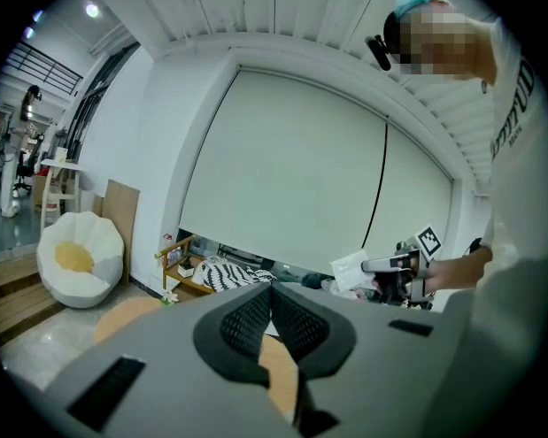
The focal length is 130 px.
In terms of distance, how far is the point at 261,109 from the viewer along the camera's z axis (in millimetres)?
1044

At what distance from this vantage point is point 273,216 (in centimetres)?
112.9

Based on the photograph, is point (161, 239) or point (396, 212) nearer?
point (161, 239)

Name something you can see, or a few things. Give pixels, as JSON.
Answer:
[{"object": "wooden table", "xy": [278, 374]}]

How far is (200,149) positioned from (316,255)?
145.4cm

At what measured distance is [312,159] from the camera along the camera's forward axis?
1100 mm

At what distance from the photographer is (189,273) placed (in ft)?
2.230

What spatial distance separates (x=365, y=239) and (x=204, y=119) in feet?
6.255

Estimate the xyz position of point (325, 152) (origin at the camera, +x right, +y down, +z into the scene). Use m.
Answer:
(0.467, -0.602, 1.098)

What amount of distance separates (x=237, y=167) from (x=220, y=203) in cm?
34.0

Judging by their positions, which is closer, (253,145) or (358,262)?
(358,262)

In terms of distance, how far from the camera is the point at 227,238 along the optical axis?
1133 millimetres

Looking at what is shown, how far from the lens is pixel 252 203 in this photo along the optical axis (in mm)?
1114

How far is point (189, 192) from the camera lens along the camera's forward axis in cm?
108.6

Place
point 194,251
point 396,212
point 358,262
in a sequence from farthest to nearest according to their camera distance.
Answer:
1. point 194,251
2. point 396,212
3. point 358,262

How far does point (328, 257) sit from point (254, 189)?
91.2 centimetres

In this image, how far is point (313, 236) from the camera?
1.157 metres

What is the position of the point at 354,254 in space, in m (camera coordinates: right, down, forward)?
(0.184, 0.081, 0.276)
